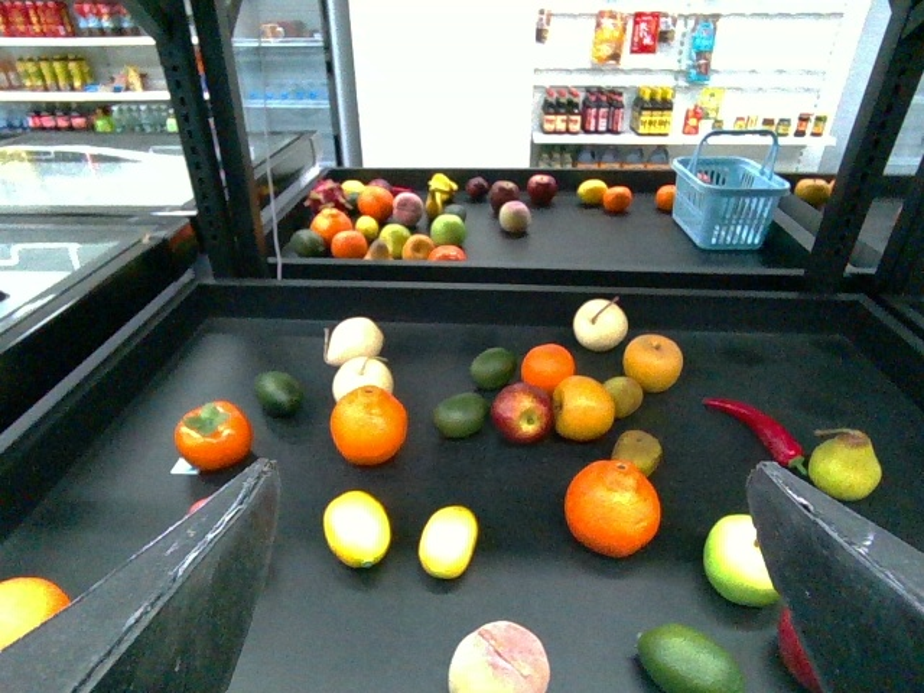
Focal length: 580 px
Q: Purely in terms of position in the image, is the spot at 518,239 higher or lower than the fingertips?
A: Higher.
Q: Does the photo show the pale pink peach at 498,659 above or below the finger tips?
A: Below.
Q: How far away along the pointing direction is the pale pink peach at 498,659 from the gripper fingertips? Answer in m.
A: 0.204 metres.
